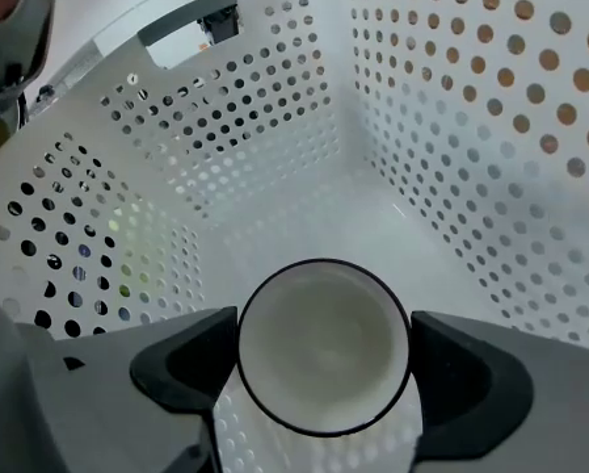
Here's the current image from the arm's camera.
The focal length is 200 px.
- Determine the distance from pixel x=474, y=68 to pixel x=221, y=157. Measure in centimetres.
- about 20.8 cm
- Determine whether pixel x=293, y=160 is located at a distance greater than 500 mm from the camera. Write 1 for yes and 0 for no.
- 0
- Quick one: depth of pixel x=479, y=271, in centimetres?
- about 12.1 cm
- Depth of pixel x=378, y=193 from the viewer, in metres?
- about 0.194 m
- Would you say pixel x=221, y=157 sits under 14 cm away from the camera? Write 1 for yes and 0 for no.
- 0
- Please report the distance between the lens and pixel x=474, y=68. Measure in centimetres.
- about 5.4 cm
